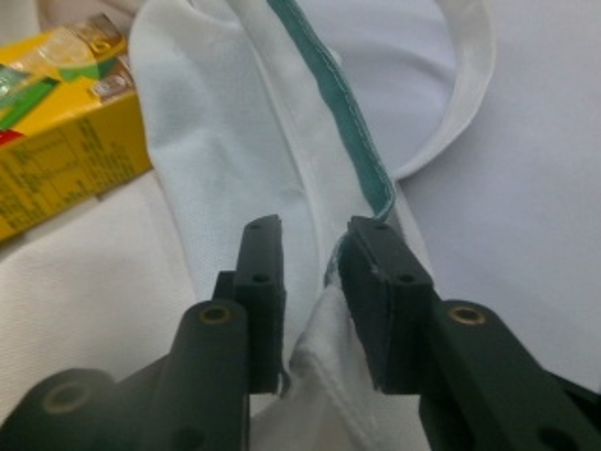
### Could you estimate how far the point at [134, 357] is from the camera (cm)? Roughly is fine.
I'd estimate 9 centimetres.

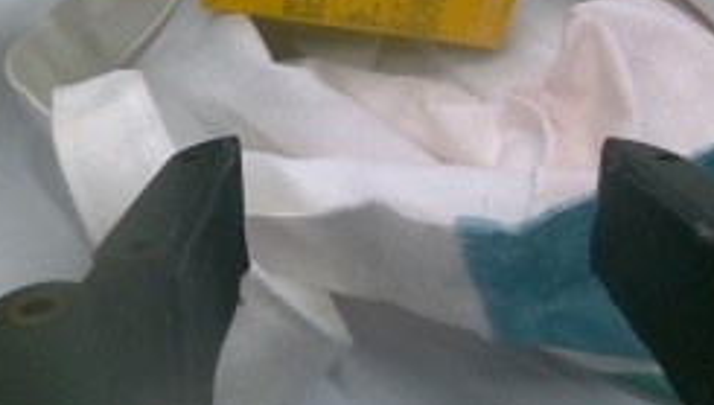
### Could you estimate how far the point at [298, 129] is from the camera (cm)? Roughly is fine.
I'd estimate 19 centimetres.

